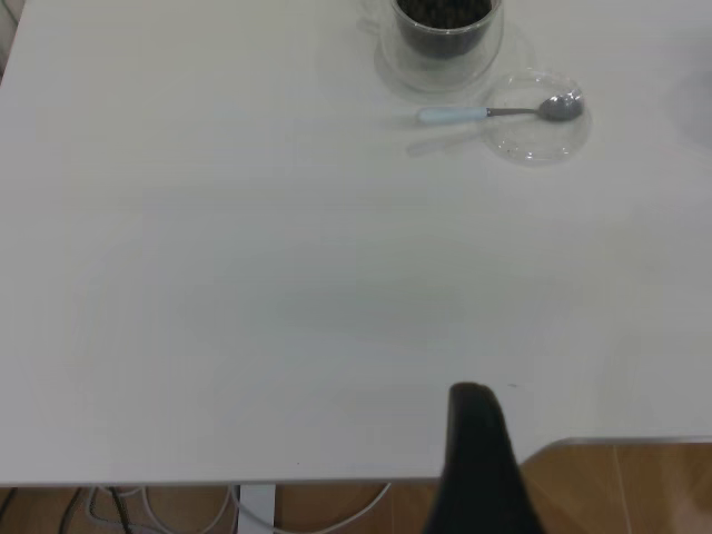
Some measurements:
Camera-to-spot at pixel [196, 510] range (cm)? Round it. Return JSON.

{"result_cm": 117}

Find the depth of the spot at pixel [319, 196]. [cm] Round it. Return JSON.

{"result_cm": 54}

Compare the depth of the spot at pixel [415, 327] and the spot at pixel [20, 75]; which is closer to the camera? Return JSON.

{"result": "spot at pixel [415, 327]"}

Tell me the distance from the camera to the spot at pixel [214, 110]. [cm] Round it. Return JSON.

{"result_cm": 58}

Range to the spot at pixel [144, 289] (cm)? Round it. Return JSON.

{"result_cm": 51}

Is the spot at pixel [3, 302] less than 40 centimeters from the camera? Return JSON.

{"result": false}

